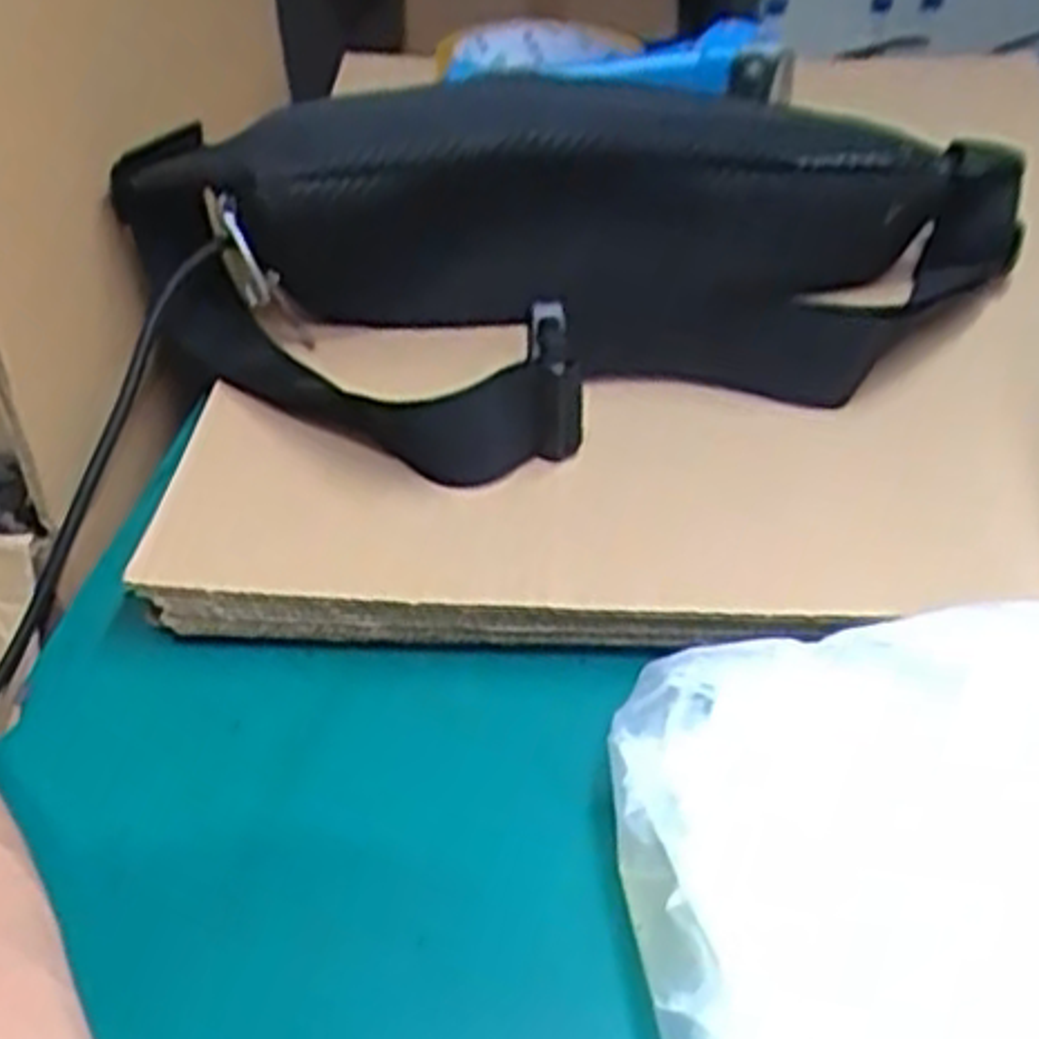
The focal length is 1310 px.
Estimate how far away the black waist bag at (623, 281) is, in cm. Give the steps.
Edge pixels: (147, 287), (1025, 162)
Real size ≈ 34.1 cm
Size in the image = √((1025 - 147)² + (287 - 162)²) = 887 px
Distance = focal length · real size / size in the image = 1310 · 34.1 / 887 = 50.4 cm
